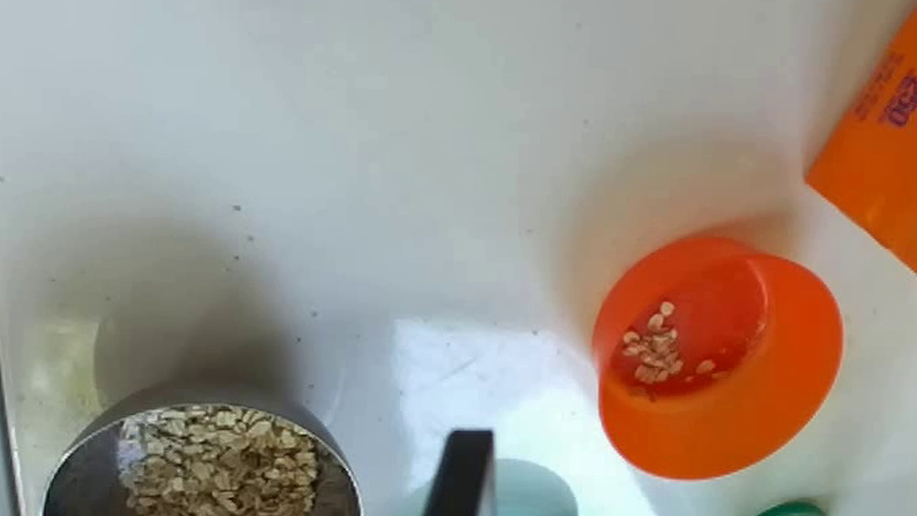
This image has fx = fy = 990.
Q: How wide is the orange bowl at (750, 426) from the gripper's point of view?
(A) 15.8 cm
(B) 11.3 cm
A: B
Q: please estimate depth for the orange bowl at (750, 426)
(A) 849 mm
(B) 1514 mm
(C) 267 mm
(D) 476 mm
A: D
